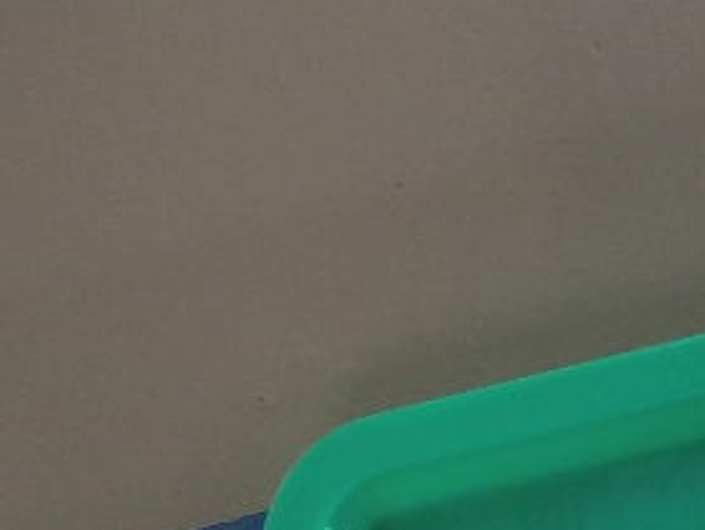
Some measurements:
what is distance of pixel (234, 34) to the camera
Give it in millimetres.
About 341 millimetres

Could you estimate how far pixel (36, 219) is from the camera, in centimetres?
About 33.0 centimetres

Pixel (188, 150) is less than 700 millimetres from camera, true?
Yes

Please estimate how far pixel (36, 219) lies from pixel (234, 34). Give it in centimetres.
About 7.8 centimetres

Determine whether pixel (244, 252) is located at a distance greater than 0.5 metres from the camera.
No

